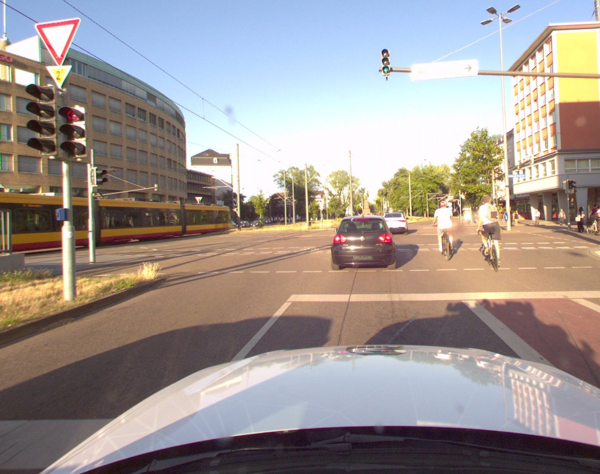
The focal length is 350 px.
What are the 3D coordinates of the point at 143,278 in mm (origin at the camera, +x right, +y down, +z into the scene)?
(-3470, 900, 9220)

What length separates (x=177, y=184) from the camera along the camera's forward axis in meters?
79.0

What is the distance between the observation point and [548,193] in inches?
1683

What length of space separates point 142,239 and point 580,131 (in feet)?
150

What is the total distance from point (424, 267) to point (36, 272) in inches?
401

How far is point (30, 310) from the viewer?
19.1 feet

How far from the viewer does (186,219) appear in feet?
126

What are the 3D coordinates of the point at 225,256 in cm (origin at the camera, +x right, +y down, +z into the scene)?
(-260, 69, 1415)

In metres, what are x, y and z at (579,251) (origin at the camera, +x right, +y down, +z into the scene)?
(9.72, 0.56, 10.78)

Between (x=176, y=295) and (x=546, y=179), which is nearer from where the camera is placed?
(x=176, y=295)

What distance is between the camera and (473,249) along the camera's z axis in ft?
41.6

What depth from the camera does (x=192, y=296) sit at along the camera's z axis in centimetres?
725

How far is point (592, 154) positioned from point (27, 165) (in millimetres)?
67419

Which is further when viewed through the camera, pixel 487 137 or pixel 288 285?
pixel 487 137

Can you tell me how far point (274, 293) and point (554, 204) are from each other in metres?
58.3

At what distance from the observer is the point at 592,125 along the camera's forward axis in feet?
111

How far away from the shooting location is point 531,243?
13.9 metres

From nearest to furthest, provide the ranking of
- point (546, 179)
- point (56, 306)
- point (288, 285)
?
point (56, 306) < point (288, 285) < point (546, 179)

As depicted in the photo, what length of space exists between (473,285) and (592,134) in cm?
4219

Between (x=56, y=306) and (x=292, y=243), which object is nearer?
(x=56, y=306)

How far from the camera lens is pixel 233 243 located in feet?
71.2

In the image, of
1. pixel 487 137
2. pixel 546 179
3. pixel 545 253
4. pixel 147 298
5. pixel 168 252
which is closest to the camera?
pixel 147 298

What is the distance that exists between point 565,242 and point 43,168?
2285 inches
